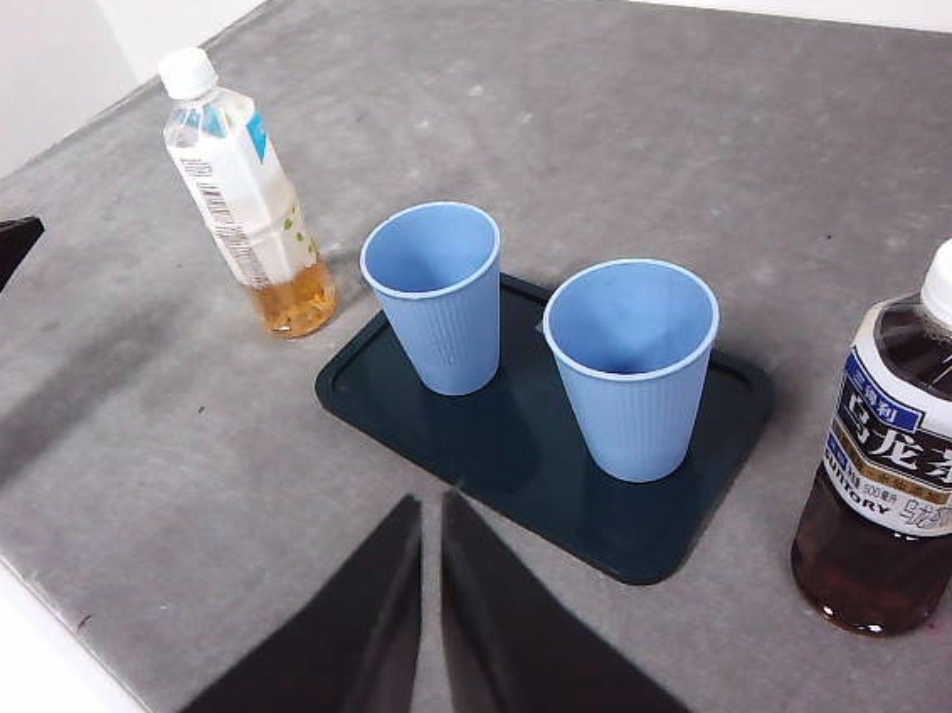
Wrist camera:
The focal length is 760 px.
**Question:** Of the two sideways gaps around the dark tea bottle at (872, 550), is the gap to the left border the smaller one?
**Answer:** No

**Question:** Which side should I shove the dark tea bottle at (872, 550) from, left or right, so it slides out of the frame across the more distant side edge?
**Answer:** Right

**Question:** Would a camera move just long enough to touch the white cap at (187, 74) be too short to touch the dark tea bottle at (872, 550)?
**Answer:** No

